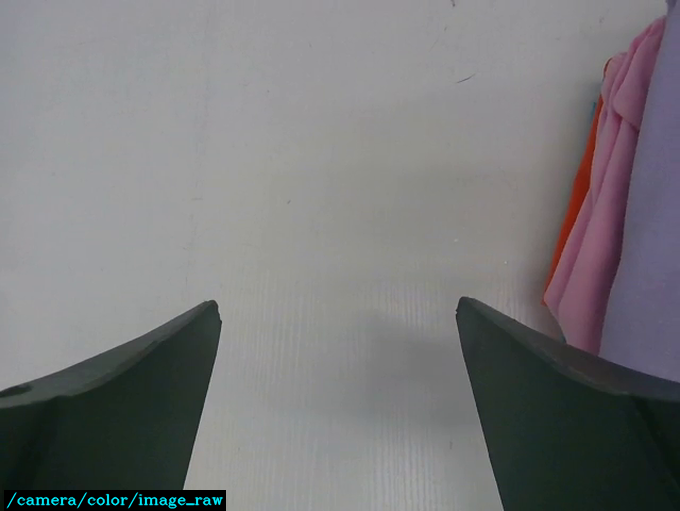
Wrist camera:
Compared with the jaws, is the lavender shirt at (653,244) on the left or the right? Right
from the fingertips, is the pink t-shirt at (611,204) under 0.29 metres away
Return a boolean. True
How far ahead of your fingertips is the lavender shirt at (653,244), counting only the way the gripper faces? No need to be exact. 0.03 metres
